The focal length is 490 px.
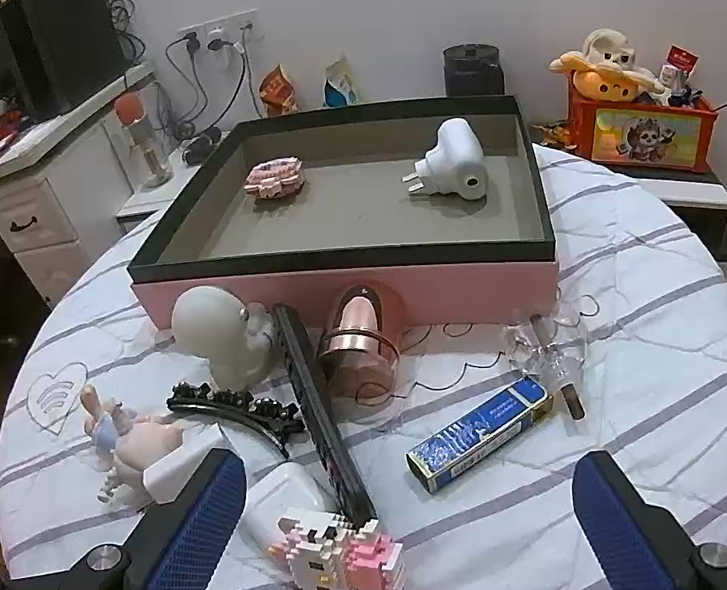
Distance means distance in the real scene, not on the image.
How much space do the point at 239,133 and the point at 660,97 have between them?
939 mm

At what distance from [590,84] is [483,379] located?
0.870 metres

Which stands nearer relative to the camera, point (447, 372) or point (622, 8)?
point (447, 372)

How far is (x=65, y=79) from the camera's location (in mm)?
998

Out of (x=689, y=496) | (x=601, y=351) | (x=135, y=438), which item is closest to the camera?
(x=689, y=496)

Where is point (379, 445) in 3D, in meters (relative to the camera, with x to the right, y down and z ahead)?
(0.008, 0.079, 0.252)

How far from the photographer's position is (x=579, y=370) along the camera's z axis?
0.812ft

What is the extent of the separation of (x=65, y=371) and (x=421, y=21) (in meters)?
1.118

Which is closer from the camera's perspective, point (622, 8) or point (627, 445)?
point (627, 445)

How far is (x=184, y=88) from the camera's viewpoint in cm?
131.0

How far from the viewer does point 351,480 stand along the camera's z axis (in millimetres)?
198

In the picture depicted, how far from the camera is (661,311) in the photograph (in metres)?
0.275

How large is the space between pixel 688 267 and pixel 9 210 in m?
1.348

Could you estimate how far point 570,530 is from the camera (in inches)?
7.60

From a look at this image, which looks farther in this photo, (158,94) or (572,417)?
(158,94)

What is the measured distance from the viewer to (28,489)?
26.4 cm

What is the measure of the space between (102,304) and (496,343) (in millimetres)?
330

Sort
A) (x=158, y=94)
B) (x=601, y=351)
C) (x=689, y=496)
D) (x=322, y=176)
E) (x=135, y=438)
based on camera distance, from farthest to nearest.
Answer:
(x=158, y=94) > (x=322, y=176) > (x=601, y=351) > (x=135, y=438) > (x=689, y=496)

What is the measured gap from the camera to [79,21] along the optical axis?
3.278 feet

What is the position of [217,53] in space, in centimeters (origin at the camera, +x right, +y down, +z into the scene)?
(-41.5, -67.5, 121.8)

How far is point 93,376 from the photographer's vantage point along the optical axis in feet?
1.085

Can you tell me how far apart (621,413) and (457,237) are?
0.181 metres

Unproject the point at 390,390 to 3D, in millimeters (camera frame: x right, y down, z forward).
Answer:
(15, 54, 275)
